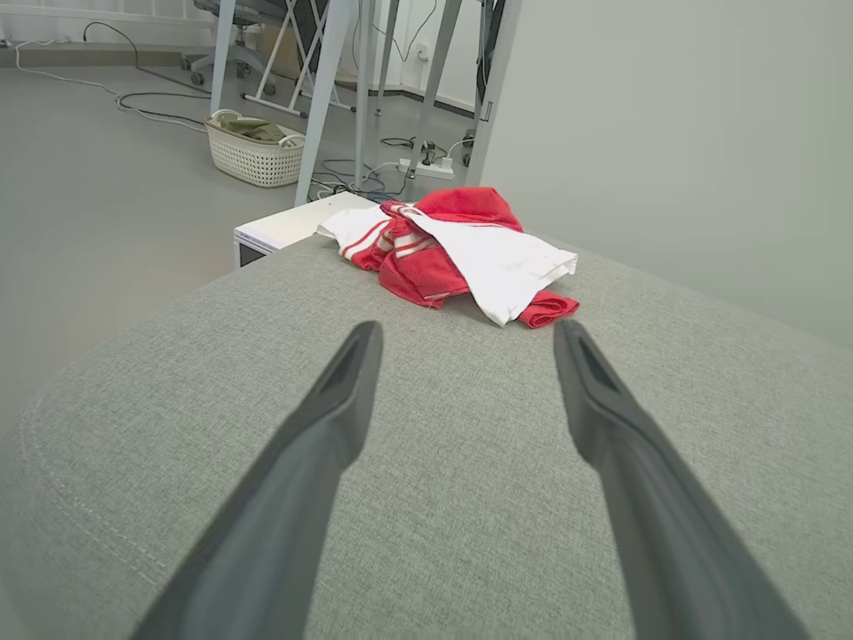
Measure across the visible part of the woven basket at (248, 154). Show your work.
Physical size ≈ 22.2 cm
Edges: (241, 181), (260, 118)
Size in pixels = √((260 − 241)² + (181 − 118)²) = 66 px
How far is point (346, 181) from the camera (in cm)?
158.0
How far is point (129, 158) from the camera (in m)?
1.466
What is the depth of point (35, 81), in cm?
203.0
